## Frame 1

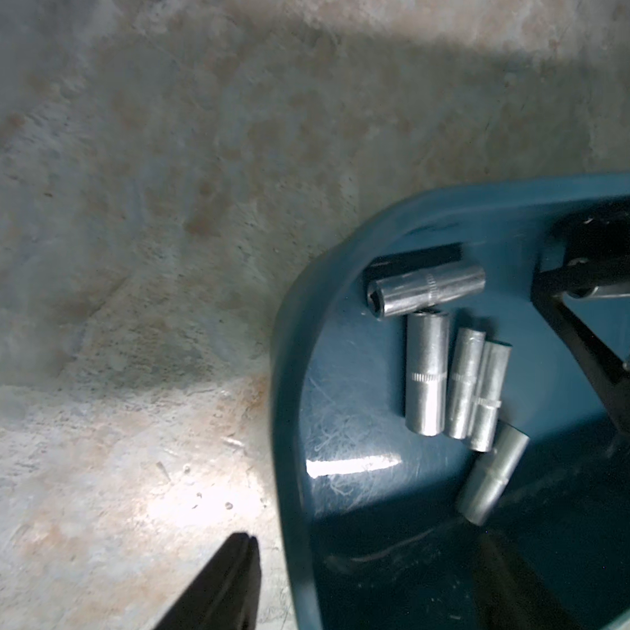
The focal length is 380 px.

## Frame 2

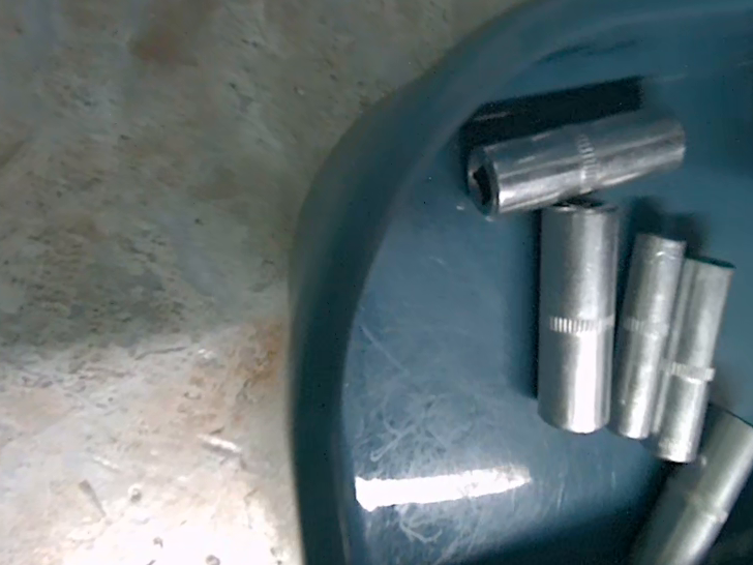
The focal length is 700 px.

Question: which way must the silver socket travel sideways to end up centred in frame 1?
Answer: left

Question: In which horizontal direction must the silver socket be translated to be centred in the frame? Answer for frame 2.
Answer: left

